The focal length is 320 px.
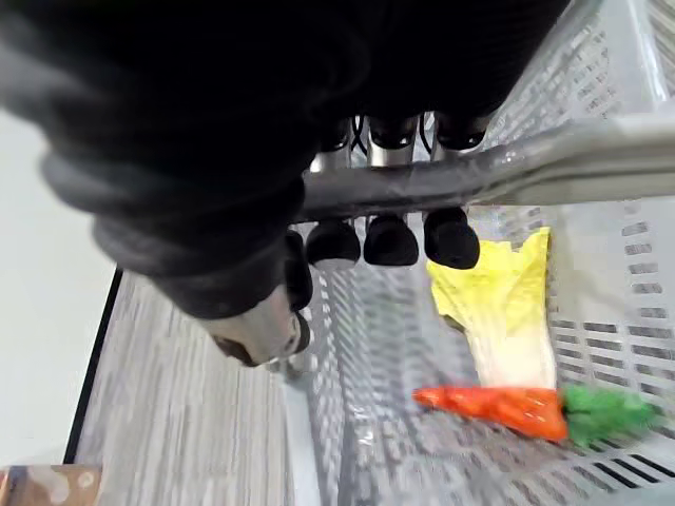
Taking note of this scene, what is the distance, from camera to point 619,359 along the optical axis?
0.753ft

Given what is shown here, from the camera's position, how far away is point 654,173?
8.5 centimetres

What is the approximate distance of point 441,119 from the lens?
0.092 meters

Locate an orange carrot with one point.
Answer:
(496, 407)

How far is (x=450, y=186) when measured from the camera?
10.1 centimetres

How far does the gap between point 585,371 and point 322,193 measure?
0.288 meters

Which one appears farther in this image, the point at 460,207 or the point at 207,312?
the point at 460,207

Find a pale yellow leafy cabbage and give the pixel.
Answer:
(506, 317)

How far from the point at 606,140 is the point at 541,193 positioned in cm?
2.1

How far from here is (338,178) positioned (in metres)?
0.106

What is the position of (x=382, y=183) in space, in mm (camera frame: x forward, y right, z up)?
(104, 17, 26)

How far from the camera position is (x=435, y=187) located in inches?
4.03

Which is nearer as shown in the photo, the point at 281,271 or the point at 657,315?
the point at 281,271

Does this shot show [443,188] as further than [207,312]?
Yes

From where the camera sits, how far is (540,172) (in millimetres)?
92

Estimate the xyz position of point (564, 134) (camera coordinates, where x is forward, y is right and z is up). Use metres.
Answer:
(0.086, 0.064, 0.035)

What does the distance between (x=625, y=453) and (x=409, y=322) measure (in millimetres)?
201

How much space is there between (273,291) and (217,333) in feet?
0.058

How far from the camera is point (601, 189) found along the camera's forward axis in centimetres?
9.3
